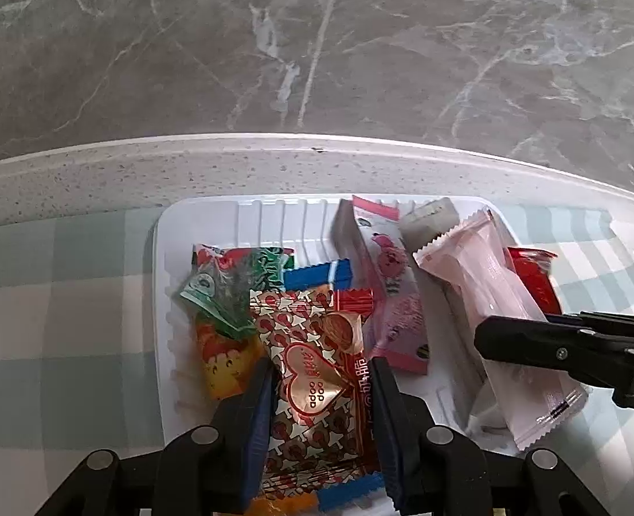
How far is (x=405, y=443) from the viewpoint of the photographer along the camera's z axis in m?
0.074

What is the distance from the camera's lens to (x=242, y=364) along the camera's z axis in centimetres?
18.5

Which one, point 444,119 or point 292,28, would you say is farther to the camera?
point 444,119

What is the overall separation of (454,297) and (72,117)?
0.316 meters

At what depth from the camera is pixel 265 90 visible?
0.738ft

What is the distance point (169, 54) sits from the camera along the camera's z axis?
18.2cm

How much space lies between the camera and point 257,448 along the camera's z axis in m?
0.079

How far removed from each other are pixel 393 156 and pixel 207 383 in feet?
0.736

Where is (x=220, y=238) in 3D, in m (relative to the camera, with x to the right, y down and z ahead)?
(-0.070, -0.015, 0.255)

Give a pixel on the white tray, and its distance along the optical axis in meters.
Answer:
(171,255), 0.220 meters

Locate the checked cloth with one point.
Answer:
[16,313]

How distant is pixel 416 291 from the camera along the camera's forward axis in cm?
24.8

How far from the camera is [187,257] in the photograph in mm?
232

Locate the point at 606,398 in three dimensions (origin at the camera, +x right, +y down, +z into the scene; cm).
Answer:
(30.4, 14.1, 25.8)

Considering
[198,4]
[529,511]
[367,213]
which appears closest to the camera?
[529,511]

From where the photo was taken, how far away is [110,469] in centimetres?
5.9

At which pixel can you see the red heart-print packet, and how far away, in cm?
(314, 370), 10.9 cm

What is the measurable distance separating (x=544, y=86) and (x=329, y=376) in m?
0.345

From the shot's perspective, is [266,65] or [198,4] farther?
[266,65]

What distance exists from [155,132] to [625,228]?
0.811m
